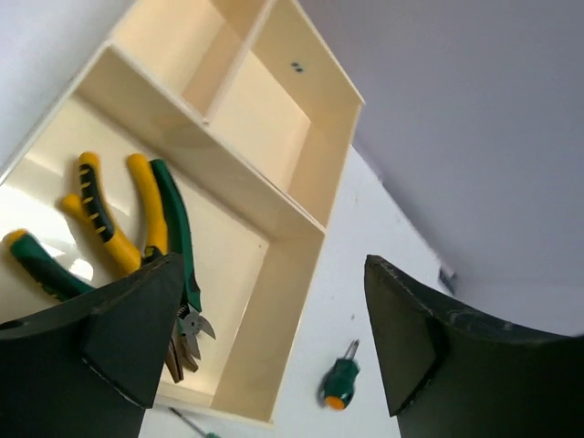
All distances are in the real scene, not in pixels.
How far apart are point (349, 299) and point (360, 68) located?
0.950ft

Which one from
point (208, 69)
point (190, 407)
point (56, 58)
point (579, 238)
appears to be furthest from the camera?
point (579, 238)

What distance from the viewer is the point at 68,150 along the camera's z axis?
23.9 cm

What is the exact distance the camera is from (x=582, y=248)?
588mm

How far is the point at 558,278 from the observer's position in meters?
0.70

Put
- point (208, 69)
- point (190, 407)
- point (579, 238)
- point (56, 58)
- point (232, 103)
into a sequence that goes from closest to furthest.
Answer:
point (190, 407)
point (56, 58)
point (208, 69)
point (232, 103)
point (579, 238)

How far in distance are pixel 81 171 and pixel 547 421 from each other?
0.823 ft

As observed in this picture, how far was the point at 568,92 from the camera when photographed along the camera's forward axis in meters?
0.36

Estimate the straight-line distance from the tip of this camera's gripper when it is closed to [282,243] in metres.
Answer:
0.21

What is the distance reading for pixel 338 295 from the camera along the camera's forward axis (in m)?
0.46

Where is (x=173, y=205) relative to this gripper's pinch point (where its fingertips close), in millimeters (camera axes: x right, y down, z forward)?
(-80, -30, 125)

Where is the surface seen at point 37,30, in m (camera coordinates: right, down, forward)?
(-0.164, -0.127, 0.235)

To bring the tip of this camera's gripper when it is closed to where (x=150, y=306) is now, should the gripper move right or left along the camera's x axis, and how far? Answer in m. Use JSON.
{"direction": "left", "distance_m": 0.038}

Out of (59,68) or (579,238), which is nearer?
(59,68)

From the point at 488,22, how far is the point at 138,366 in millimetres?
395

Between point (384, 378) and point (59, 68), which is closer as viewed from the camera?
point (384, 378)

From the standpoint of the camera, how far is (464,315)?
83mm

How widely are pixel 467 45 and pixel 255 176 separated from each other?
0.26 meters

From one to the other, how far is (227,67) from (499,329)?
25.5 cm

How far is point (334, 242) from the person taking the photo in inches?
18.28

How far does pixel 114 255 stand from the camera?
228 millimetres

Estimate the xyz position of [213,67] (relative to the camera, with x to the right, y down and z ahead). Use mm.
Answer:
(-59, -126, 291)

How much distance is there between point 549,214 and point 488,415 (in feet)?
1.97

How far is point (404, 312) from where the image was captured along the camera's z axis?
98mm

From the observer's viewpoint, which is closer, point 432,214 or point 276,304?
point 276,304

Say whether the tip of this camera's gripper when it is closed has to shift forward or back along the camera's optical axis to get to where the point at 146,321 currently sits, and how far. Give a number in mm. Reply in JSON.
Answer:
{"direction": "back", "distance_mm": 37}

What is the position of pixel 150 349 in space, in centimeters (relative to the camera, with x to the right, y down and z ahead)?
(-4.4, 4.1, 11.5)
